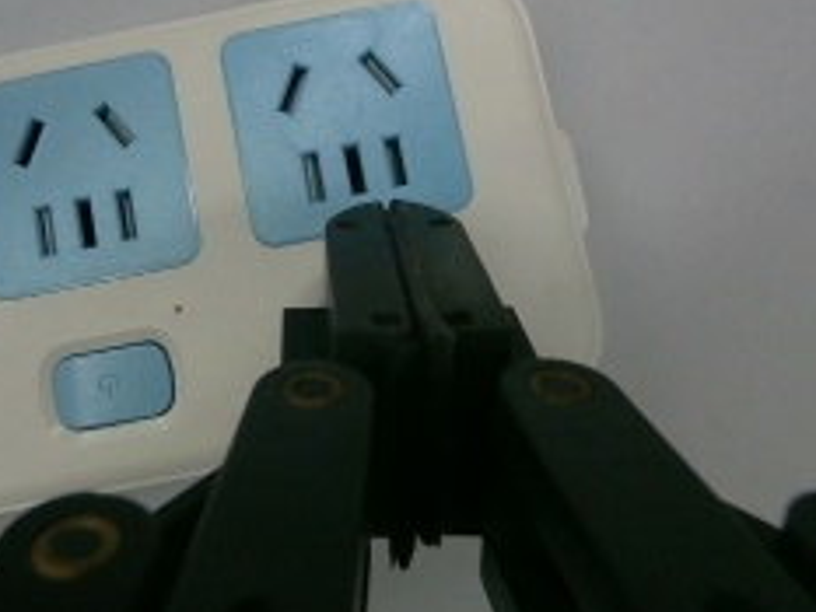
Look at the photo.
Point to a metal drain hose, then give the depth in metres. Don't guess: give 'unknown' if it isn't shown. unknown
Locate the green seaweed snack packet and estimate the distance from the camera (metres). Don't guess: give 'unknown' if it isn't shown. unknown
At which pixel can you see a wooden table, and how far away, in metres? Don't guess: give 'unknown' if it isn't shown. unknown
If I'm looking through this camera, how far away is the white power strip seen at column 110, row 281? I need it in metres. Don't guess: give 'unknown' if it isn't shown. Approximately 0.115m.
